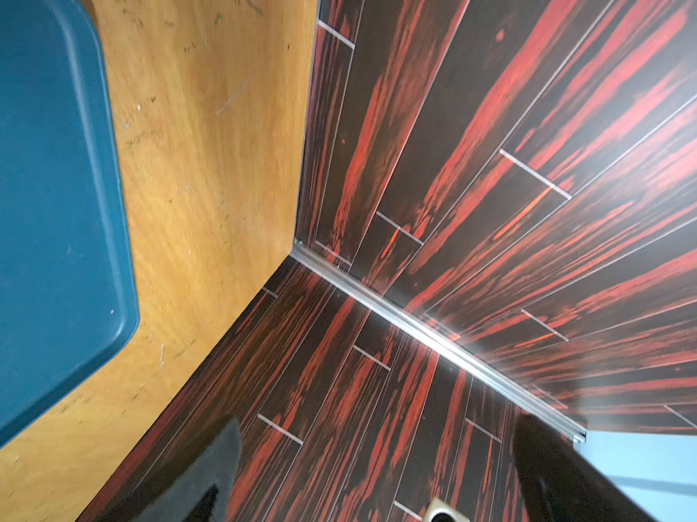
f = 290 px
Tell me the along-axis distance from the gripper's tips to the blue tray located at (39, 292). 11.4 centimeters
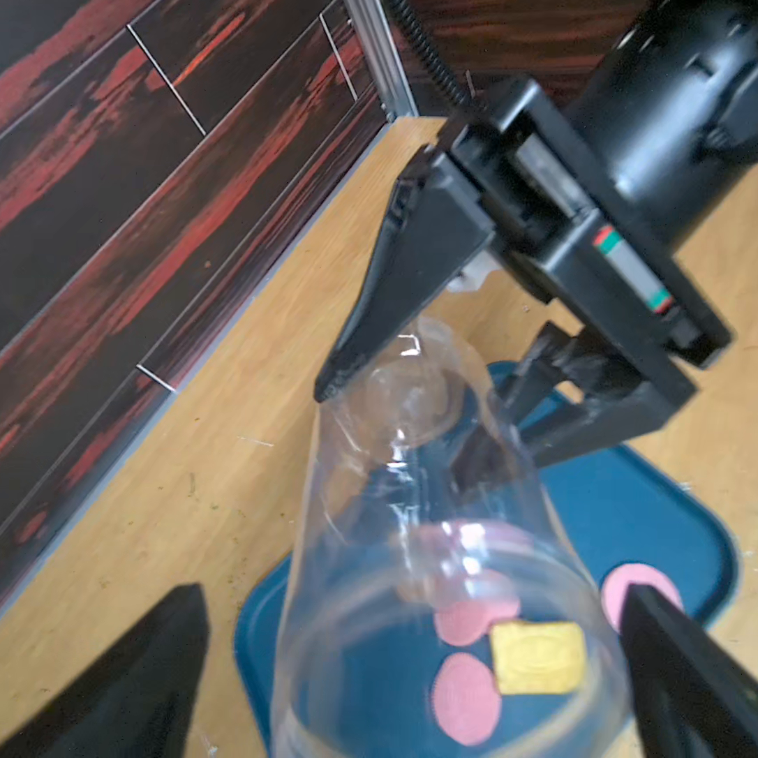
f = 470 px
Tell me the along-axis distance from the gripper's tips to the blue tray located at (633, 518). 16.5 centimeters
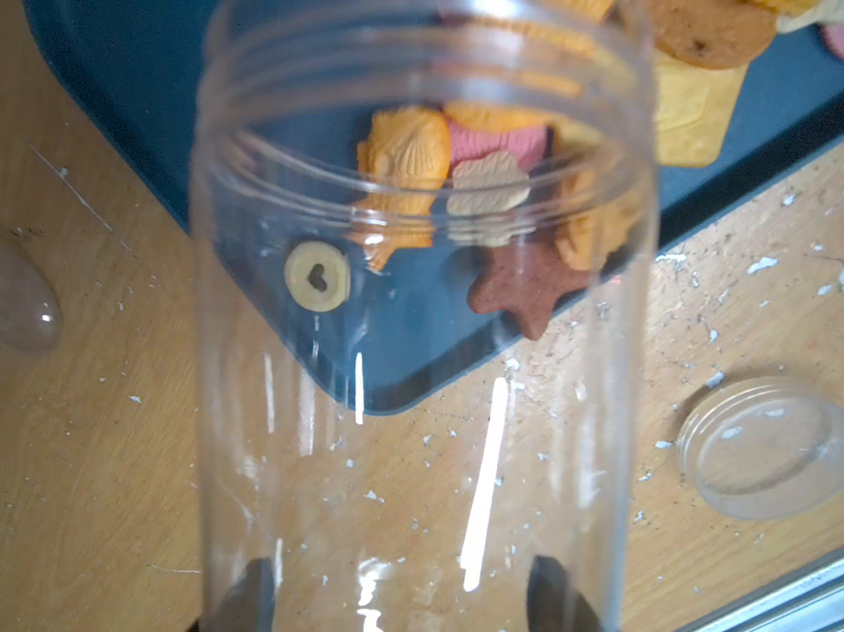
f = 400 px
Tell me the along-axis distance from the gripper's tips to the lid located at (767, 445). 8.5 centimeters
